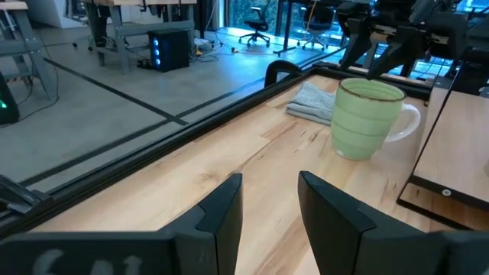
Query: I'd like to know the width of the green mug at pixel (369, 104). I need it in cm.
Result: ~11.7cm
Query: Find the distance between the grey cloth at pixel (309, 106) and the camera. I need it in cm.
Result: ~49.1cm
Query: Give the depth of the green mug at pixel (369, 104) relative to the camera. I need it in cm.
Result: ~31.0cm
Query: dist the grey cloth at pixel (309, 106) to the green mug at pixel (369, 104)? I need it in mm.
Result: ~184mm
